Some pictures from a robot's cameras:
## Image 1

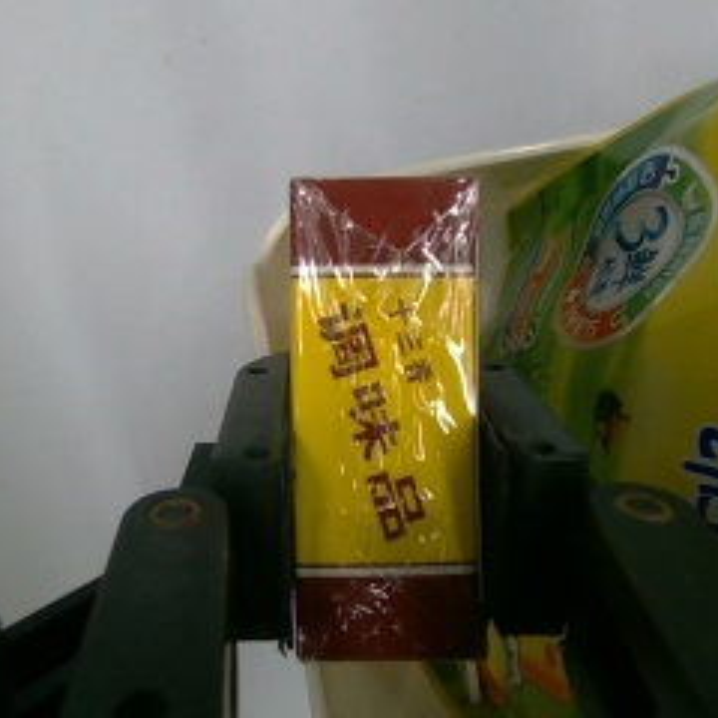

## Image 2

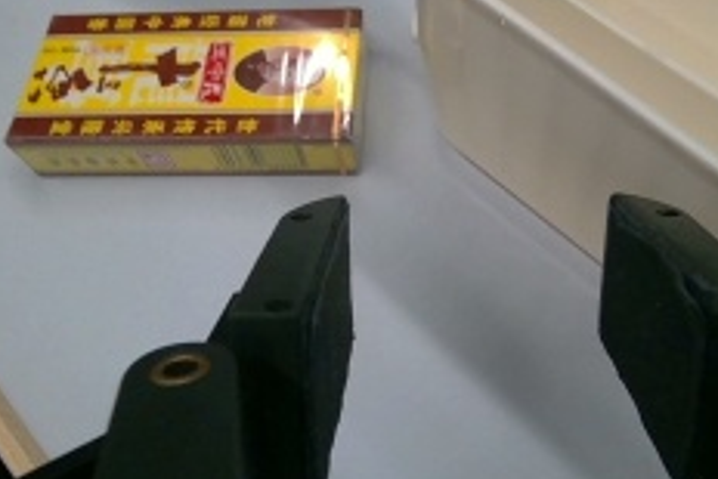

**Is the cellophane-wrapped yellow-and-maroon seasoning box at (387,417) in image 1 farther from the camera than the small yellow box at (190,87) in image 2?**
no

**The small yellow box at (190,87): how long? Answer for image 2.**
12.1 centimetres

